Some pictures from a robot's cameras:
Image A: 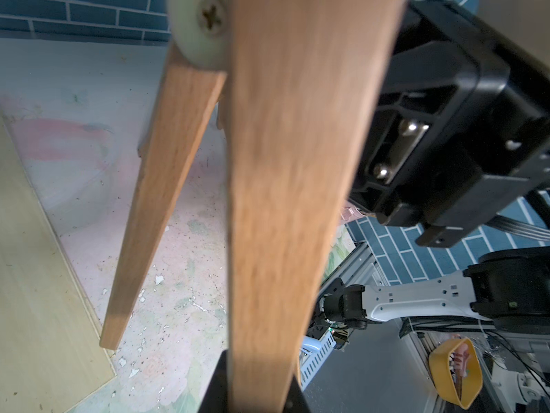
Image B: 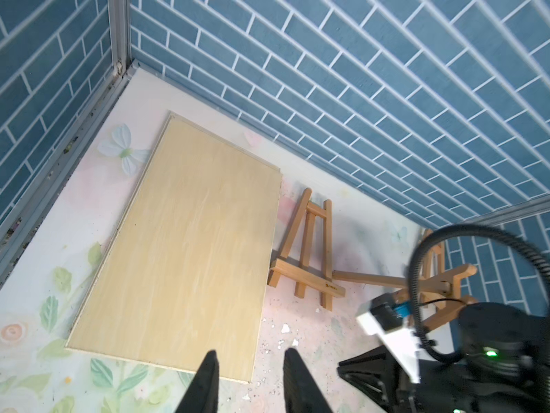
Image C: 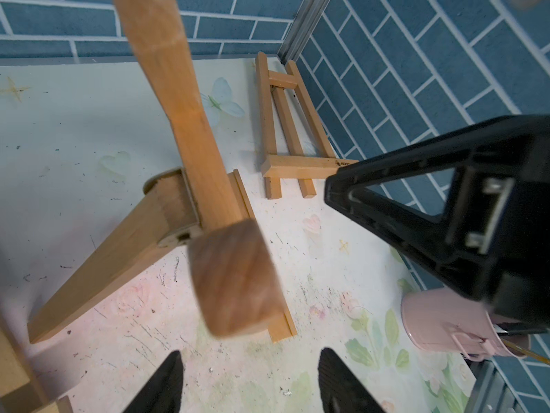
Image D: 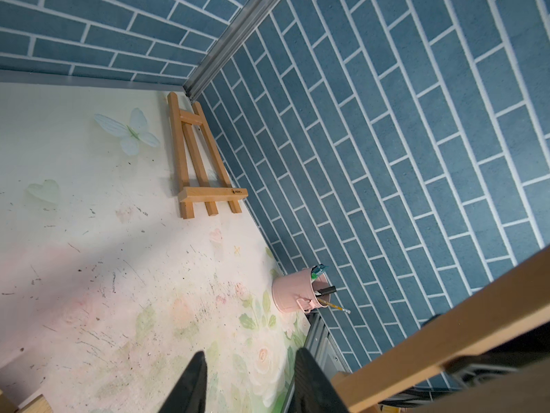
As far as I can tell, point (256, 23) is 0.56 metres from the camera.
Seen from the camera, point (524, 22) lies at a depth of 0.43 metres.
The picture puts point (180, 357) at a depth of 0.35 metres.
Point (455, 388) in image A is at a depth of 0.85 metres.
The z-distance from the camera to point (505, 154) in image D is 0.48 metres.
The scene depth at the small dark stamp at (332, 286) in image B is 0.55 metres.
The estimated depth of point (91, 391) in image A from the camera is 0.30 metres.
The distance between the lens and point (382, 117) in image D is 0.53 metres.
